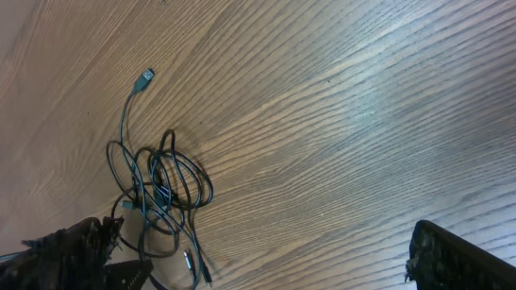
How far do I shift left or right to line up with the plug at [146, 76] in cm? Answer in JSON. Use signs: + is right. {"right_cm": -17.0}
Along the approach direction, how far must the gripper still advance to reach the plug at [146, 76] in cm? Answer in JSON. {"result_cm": 35.4}
